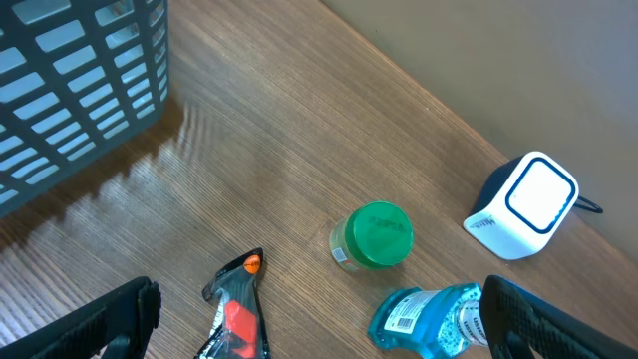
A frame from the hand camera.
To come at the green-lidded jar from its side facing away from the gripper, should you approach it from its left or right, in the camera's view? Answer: right
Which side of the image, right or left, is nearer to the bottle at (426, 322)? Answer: right
